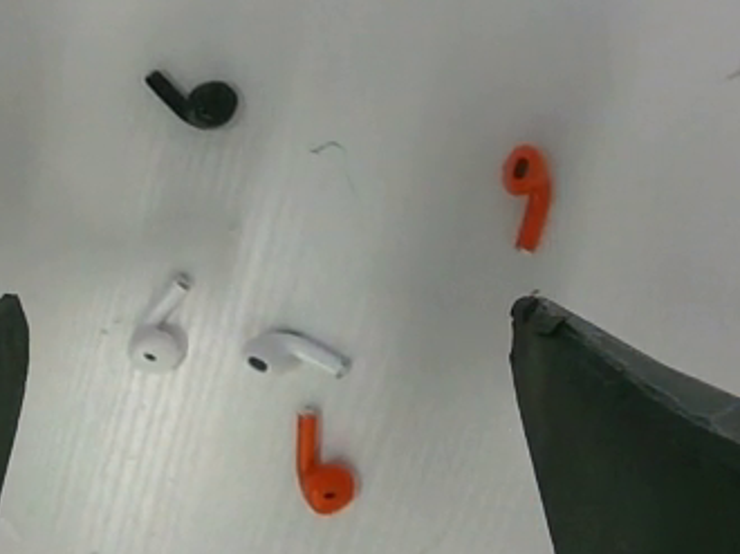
(1) What is the projected distance from the fingertips to the orange plastic earbud along the approach direction? Use centimeters. Round it. Return JSON.
Solution: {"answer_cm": 3}
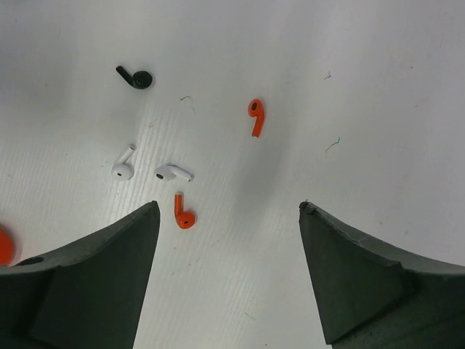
(2) What is the projected distance from the fingertips to the black earbud seen at column 135, row 77 along the approach direction? Use centimeters. Round it. Return JSON.
Solution: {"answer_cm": 13}
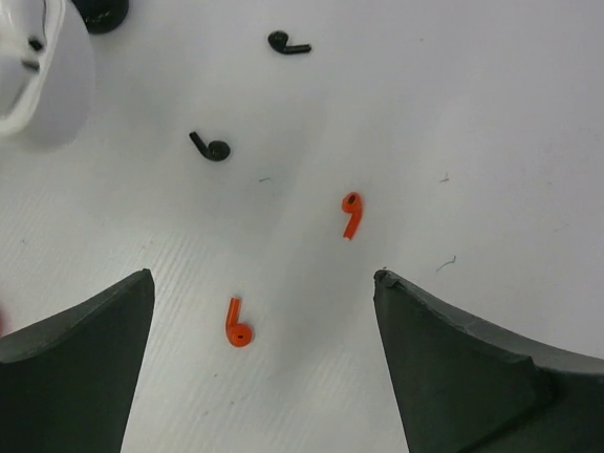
(3) What is the projected distance from the fingertips to the round black case seen at column 95, row 0 along the approach direction? Use centimeters. Round it. Return JSON.
Solution: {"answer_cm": 24}
